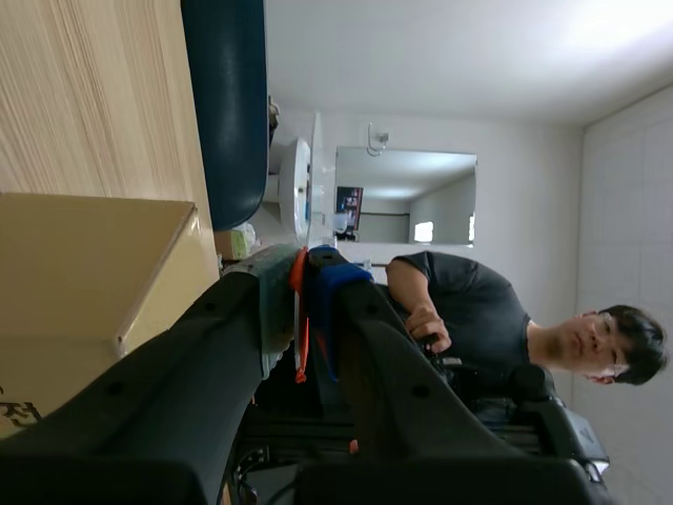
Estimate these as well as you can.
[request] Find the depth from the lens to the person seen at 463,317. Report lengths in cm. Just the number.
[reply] 109.4
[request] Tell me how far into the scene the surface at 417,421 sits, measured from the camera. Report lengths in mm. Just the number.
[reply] 60
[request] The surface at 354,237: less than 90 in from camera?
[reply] No.
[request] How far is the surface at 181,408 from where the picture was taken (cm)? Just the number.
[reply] 6.8
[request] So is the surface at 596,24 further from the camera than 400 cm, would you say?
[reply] No.
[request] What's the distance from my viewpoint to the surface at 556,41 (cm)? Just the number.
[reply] 174.3
